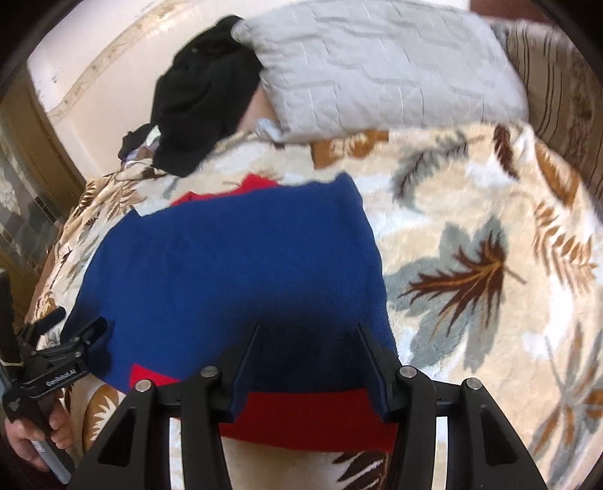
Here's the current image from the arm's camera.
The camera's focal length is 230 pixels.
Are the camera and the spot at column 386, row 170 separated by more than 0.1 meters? Yes.
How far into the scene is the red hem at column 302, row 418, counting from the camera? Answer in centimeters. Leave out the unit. 11.3
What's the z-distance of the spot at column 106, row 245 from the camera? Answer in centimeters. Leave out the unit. 25.8
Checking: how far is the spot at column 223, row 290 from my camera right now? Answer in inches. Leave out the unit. 7.0
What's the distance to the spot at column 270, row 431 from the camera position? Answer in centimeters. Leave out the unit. 11.3
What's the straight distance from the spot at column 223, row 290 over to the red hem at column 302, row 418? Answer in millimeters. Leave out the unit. 113
